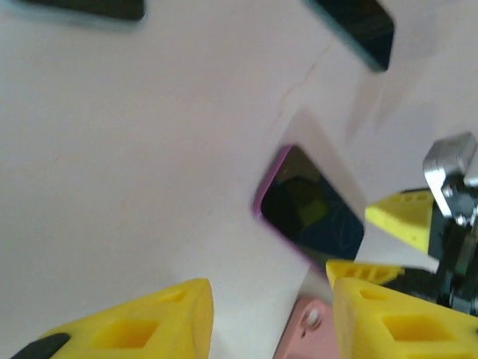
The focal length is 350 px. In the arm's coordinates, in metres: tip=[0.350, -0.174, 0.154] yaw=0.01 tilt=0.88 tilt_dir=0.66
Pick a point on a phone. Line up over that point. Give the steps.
Phone: pixel (296, 200)
Where the gripper would land: (102, 237)
Error right in the picture ≈ 0.150 m
Error up in the picture ≈ 0.014 m
Picture right, in the arm's axes = (cos(yaw), sin(yaw)) = (cos(0.01), sin(0.01)) = (1.000, 0.010)
Picture up, in the arm's axes = (-sin(yaw), cos(yaw)) = (-0.010, 1.000)
Move = error right × picture right + error up × picture up = 0.150 × (1.000, 0.010) + 0.014 × (-0.010, 1.000) = (0.150, 0.015) m
Target = tip + move = (0.350, -0.174) + (0.150, 0.015) = (0.500, -0.159) m
Distance to move = √(0.150² + 0.015²) = 0.151 m
Lined up already (within 0.02 m)? 0.151 ≥ 0.02, so no
